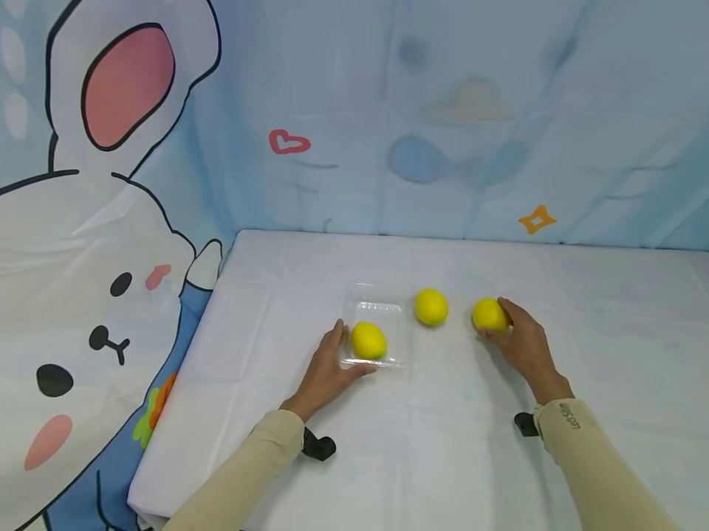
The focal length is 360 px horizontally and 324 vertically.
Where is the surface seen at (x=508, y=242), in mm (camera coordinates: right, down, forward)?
(335, -56, 827)

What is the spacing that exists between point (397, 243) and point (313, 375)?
1.355ft

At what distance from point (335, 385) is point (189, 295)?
12.91 inches

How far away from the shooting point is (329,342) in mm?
568

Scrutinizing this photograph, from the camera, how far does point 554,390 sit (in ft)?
1.619

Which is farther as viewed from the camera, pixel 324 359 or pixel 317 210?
pixel 317 210

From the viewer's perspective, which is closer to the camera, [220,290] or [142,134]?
[142,134]

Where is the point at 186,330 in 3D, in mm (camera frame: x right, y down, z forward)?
(-305, 132, 636)

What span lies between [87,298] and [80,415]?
5.68 inches

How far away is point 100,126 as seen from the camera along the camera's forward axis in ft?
1.301

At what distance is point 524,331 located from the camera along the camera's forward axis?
1.855 ft

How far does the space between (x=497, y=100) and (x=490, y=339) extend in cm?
40.5

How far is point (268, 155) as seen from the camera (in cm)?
63.8

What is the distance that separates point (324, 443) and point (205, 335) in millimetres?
316

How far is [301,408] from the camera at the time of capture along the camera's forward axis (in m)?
0.492

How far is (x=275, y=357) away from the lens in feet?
2.061

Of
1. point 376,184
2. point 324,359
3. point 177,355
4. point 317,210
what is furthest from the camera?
point 317,210

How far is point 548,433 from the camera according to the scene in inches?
17.98

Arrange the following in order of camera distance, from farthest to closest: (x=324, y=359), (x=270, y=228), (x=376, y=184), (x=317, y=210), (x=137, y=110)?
1. (x=270, y=228)
2. (x=317, y=210)
3. (x=376, y=184)
4. (x=324, y=359)
5. (x=137, y=110)

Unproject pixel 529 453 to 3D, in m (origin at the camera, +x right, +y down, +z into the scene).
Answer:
(0.248, 0.299, 0.541)

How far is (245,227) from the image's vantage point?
0.847 m

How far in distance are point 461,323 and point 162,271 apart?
52.6 centimetres

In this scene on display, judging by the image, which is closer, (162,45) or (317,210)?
(162,45)
